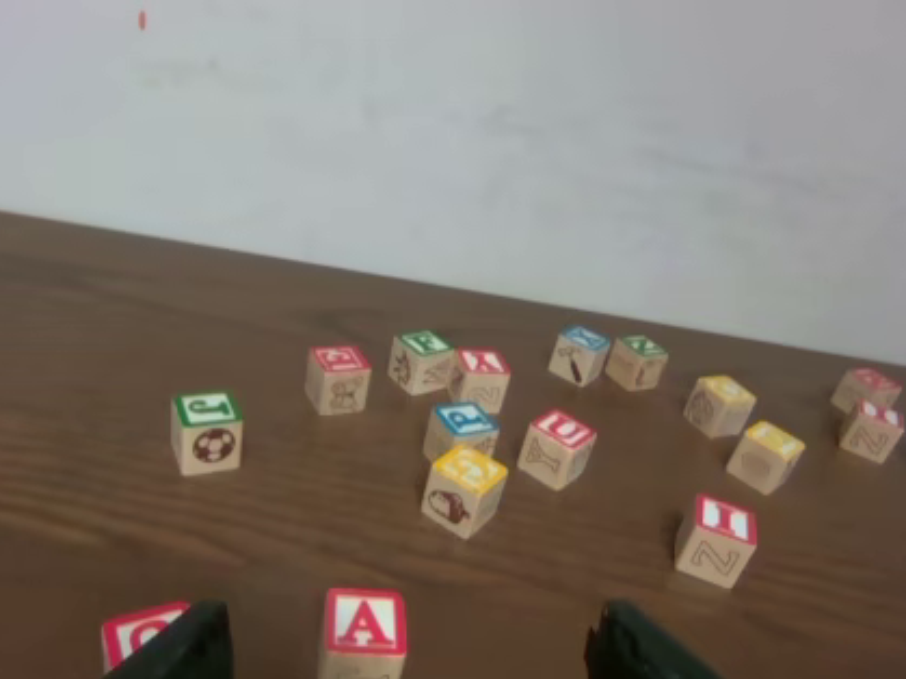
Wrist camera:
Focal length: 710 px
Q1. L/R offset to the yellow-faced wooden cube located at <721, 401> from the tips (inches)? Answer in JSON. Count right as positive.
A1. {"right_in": 8.3}

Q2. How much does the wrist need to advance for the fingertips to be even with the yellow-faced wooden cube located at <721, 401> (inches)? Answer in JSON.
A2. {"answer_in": 13.7}

